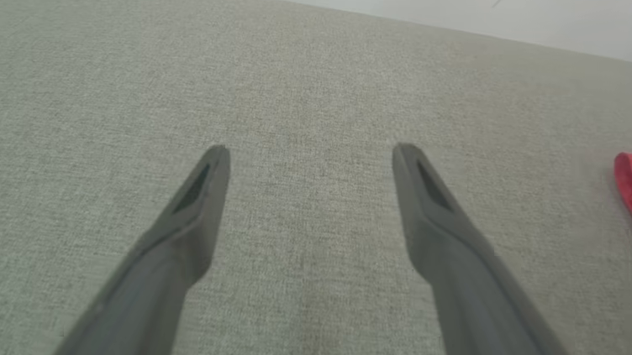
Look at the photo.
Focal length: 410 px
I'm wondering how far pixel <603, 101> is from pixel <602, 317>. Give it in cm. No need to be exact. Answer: 22cm
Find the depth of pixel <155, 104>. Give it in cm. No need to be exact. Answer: 24cm
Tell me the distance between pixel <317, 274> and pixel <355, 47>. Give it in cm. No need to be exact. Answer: 22cm
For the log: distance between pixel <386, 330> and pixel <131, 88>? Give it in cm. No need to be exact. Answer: 20cm
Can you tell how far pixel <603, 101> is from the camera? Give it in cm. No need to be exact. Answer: 33cm
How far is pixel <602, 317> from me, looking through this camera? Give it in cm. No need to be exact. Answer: 19cm
